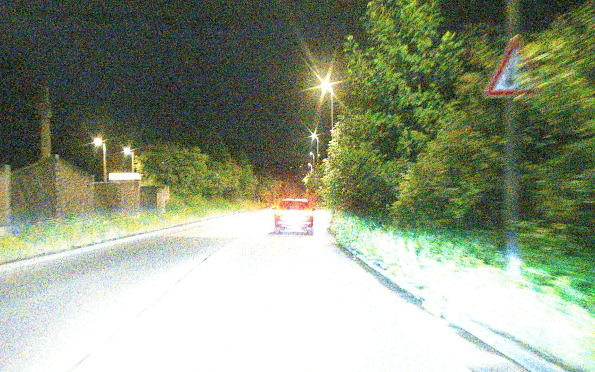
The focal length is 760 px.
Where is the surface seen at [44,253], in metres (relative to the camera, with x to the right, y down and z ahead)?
(-6.30, 1.60, 18.69)

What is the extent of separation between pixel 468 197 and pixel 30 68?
55484 mm

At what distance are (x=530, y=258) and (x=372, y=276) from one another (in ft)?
19.0

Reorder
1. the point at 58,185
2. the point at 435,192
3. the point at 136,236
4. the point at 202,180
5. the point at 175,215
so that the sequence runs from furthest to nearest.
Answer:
the point at 202,180
the point at 175,215
the point at 136,236
the point at 58,185
the point at 435,192

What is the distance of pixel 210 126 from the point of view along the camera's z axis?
2937 inches

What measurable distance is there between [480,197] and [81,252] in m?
13.2

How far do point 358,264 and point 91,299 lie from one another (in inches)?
334

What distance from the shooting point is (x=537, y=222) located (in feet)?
35.6

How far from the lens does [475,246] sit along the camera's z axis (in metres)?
12.7

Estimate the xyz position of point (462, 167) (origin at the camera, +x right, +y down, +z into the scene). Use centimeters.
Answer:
(272, -29, 1270)

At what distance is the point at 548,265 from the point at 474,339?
1228 millimetres

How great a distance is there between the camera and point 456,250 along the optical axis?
13.4 meters

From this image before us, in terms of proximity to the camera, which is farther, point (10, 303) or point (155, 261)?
point (155, 261)

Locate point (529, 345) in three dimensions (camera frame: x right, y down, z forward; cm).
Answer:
(225, 148, 745)

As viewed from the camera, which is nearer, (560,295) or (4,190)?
(560,295)

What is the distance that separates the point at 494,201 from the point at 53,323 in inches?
277

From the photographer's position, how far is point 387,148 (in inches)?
857

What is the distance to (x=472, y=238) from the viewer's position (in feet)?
44.2

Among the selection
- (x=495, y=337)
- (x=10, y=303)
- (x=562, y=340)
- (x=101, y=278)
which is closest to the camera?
(x=562, y=340)

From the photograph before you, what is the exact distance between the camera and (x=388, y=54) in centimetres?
1978

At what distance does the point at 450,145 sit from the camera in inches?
520

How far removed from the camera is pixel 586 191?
30.4 ft
